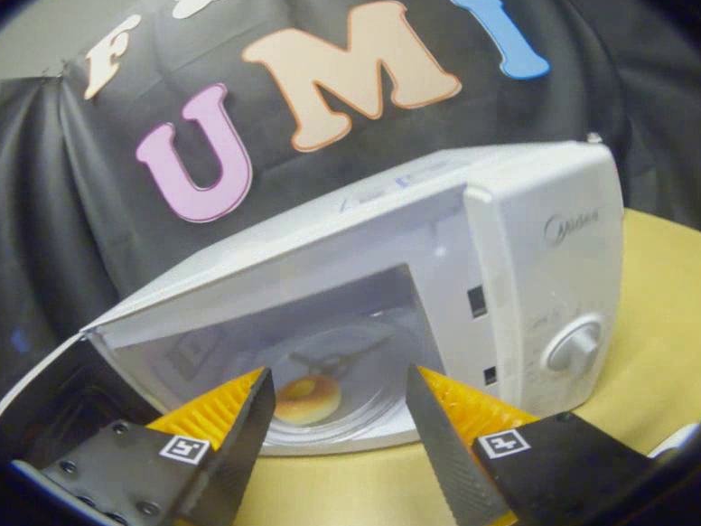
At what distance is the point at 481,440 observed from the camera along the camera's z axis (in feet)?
0.22

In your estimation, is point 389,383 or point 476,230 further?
point 389,383

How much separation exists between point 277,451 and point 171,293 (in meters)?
0.25

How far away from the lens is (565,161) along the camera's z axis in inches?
4.55

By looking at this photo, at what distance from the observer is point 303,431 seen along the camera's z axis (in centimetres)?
26.0

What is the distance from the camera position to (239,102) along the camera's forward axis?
484 mm

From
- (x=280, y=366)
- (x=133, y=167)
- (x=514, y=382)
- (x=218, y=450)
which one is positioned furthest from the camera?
(x=133, y=167)

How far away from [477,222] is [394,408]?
0.23 m

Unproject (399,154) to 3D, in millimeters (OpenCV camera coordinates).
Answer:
(101, -244, 535)

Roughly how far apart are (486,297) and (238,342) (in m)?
0.40

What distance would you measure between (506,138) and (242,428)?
677 millimetres

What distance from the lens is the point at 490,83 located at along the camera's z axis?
17.77 inches

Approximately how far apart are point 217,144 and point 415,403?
615mm

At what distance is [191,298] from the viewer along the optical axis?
0.17 meters

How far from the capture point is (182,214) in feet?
1.84

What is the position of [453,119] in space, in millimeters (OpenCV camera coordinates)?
(214, -329, 496)

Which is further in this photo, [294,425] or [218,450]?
[294,425]

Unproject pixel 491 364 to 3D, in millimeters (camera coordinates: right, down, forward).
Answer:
(102, 84, 179)

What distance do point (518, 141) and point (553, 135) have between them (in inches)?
4.52

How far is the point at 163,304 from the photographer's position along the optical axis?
0.17 meters

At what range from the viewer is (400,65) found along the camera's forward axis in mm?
450

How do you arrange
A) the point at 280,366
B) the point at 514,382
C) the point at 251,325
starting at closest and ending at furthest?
1. the point at 514,382
2. the point at 280,366
3. the point at 251,325

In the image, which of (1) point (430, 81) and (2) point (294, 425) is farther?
(1) point (430, 81)
